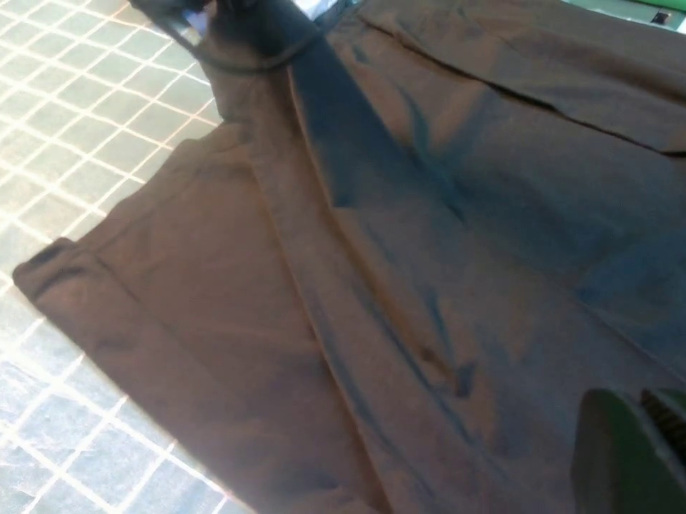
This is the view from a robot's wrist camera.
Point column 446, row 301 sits 43 cm from the camera.
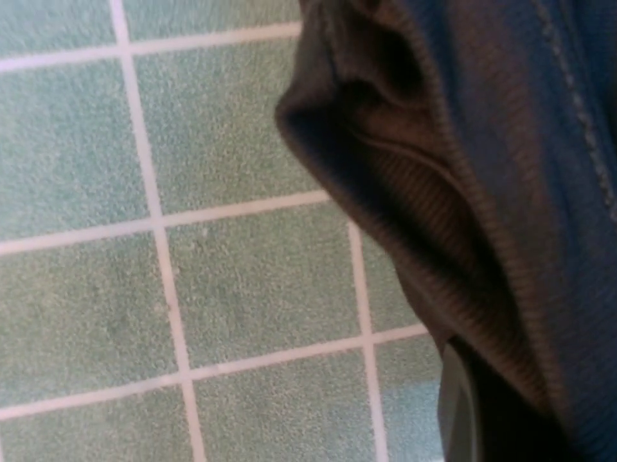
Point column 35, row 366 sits 14 cm from the camera.
